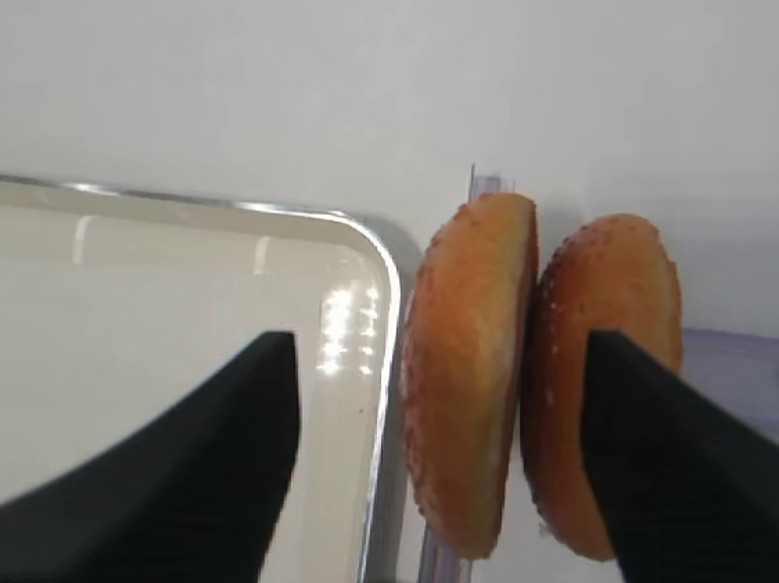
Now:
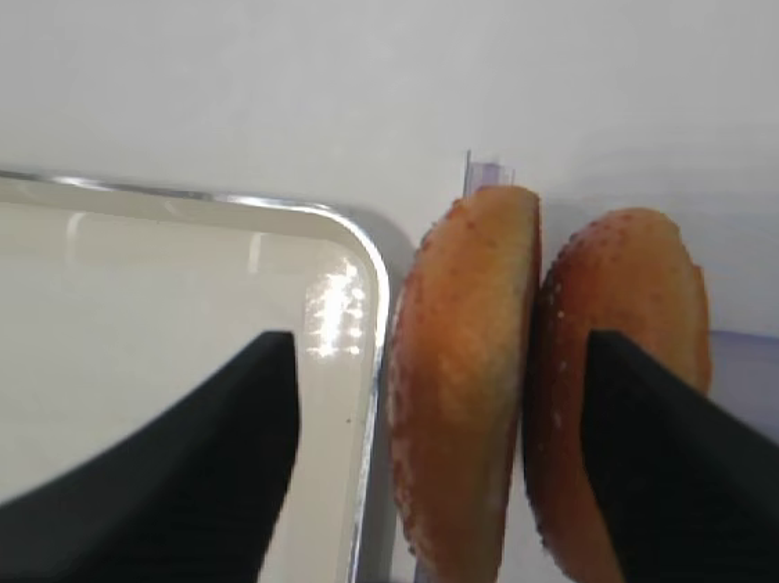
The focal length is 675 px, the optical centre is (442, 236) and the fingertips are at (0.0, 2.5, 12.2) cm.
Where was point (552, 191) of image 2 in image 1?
[549, 202]
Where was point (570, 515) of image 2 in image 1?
[561, 483]
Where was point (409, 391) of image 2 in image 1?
[421, 365]
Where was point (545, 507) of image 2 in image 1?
[539, 478]
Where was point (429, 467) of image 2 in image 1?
[437, 429]
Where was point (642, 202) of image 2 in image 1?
[632, 211]
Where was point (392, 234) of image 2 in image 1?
[402, 240]
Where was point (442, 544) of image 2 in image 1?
[448, 499]
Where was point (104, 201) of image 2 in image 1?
[113, 205]
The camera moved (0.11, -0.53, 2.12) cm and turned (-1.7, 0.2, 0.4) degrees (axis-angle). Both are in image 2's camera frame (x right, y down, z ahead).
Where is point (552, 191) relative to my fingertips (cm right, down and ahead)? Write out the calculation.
Same point in image 1: (549, 202)
Lens distortion: small
Without the rotation = (549, 202) rotated by (1.7, -0.2, -0.4) degrees = (546, 181)
Shift in y = 181 - 191 = -10 px
Pixels from centre = 181 - 236 = -55 px
Depth = (focal length × move down - pixels from centre × move ahead) / shift = (675 × (-0.53) - (-55) × 2.12) / (-10) = (-357.75 - (-116.6)) / (-10) = -241.15 / (-10) = 24.1 cm
Right of the camera = (x - centre x) × depth / focal length = (552 - 442) × 24.1 / 675 = 3.9 cm
Down from the camera = (y - centre y) × depth / focal length = (191 - 236) × 24.1 / 675 = -1.6 cm
Offset = (right, down, depth) - fingertips = (3.9, -1.6, 24.1) - (0.0, 2.5, 12.2) = (3.9, -4.1, 11.9) cm
Would the fingertips close on that exact spot? no
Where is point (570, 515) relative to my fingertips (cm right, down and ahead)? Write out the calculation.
Same point in image 1: (561, 483)
Lens distortion: small
Without the rotation = (561, 483) rotated by (1.7, -0.2, -0.4) degrees = (559, 460)
Shift in y = 460 - 515 = -55 px
Pixels from centre = 460 - 236 = 224 px
Depth = (focal length × move down - pixels from centre × move ahead) / shift = (675 × (-0.53) - 224 × 2.12) / (-55) = (-357.75 - 474.88) / (-55) = -832.63 / (-55) = 15.1 cm
Right of the camera = (x - centre x) × depth / focal length = (570 - 442) × 15.1 / 675 = 2.9 cm
Down from the camera = (y - centre y) × depth / focal length = (515 - 236) × 15.1 / 675 = 6.2 cm
Offset = (right, down, depth) - fingertips = (2.9, 6.2, 15.1) - (0.0, 2.5, 12.2) = (2.9, 3.7, 2.9) cm
Would the fingertips close on that exact spot? no
